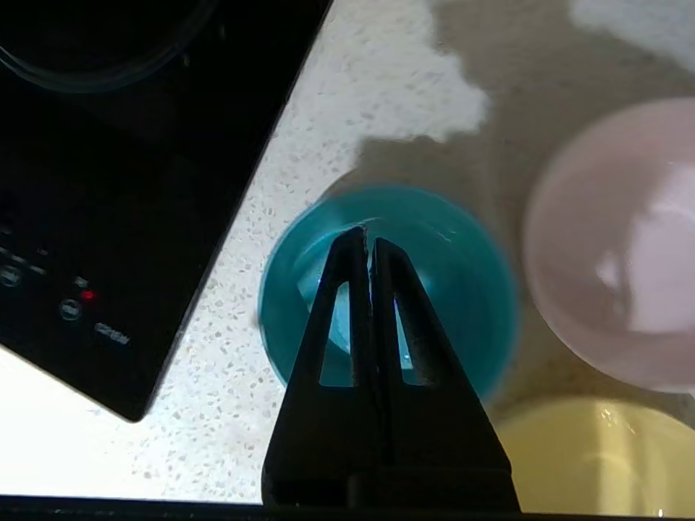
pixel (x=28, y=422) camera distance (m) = 0.283
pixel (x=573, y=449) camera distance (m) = 0.250
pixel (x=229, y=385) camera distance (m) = 0.275
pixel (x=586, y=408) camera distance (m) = 0.248
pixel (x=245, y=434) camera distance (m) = 0.274
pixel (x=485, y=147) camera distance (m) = 0.255
